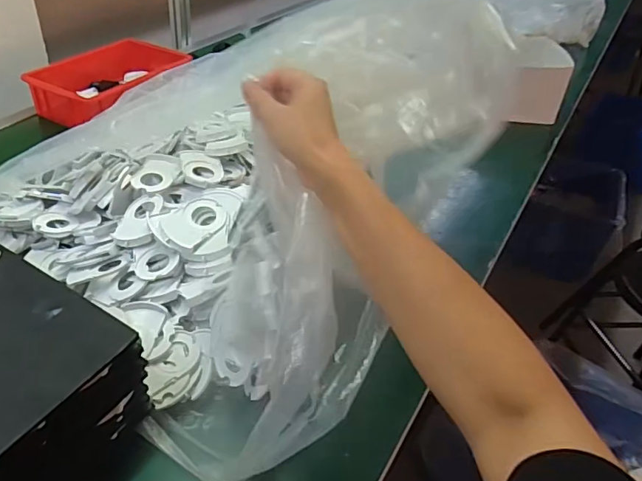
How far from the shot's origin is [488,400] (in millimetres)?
328

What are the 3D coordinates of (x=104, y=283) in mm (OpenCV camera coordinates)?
(-251, 51, 557)

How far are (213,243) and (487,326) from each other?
0.322 metres

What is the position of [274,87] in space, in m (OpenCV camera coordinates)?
(-0.044, -0.141, 0.457)

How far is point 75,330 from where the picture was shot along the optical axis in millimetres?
407

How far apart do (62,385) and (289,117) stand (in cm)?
28.3

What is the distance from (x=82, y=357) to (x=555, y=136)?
87.5cm

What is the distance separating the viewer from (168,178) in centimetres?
64.2

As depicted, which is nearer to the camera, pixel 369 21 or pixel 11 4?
pixel 369 21

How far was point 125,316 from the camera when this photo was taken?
20.60 inches

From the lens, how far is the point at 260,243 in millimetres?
479

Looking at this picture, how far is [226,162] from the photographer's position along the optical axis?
2.182ft

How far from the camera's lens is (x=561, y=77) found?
97.1 cm

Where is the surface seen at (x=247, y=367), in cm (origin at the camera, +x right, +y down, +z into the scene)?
(-7.0, 11.8, 46.8)

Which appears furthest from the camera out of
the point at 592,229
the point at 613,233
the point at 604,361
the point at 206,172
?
the point at 592,229

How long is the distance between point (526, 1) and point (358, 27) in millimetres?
1166

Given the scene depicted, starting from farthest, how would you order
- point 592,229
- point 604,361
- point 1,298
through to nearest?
point 592,229 → point 604,361 → point 1,298

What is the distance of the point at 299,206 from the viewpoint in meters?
0.415

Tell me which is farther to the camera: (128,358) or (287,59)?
(287,59)

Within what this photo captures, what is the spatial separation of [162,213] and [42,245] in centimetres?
18.7

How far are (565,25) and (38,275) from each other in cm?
135.4

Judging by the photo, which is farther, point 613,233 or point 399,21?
point 613,233

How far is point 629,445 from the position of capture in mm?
1211
